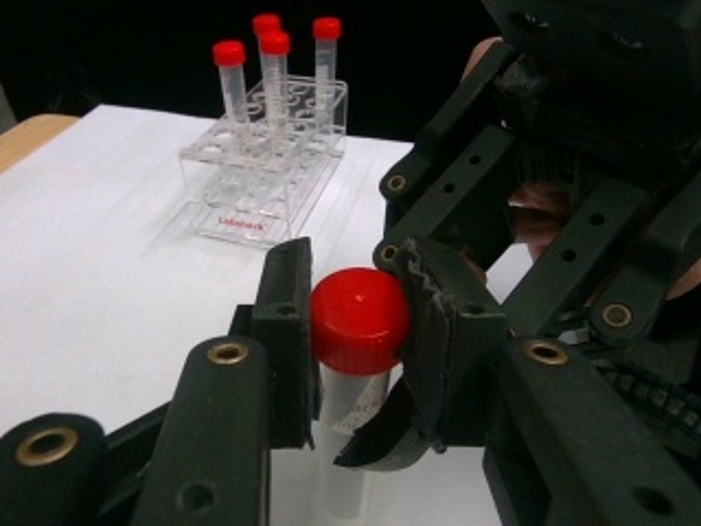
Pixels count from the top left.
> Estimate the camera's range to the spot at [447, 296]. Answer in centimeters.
Roughly 7.7 cm from the viewpoint.
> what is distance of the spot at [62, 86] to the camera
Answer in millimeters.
It's roughly 1300 mm from the lens.
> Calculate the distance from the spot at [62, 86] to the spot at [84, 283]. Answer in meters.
1.280 m or so.
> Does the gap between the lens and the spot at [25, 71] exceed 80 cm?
yes
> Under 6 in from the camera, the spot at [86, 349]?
no
